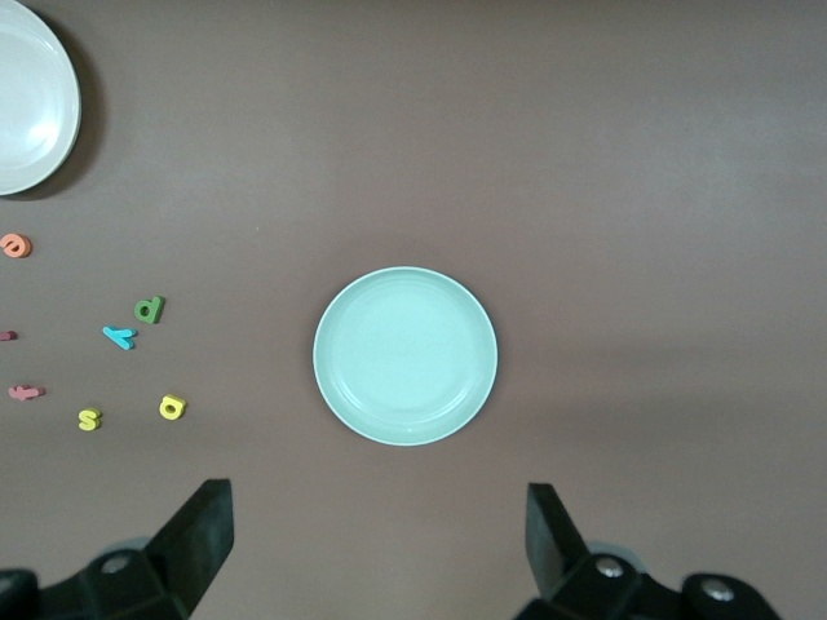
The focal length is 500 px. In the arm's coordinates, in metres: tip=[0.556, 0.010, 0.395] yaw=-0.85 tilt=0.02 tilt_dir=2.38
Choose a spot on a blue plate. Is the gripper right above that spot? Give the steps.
Blue plate: at (406, 342)
Where the gripper would land: (409, 324)
Gap right in the image ≈ -0.004 m
Gap up in the image ≈ -0.020 m
Image right, in the arm's axes = (cos(yaw), sin(yaw)) = (cos(-0.85), sin(-0.85)) = (0.660, -0.751)
Image up, in the arm's axes = (-sin(yaw), cos(yaw)) = (0.751, 0.660)
Move = gap right * image right + gap up * image up = -0.004 * (0.660, -0.751) + (-0.020) * (0.751, 0.660) = (-0.018, -0.010) m
Target = tip + move = (0.556, 0.010) + (-0.018, -0.010) = (0.538, 0.000) m
Distance to move = sqrt((-0.018)^2 + (-0.010)^2) = 0.021 m
Lined up (within 0.02 m)? 0.021 >= 0.02, so no
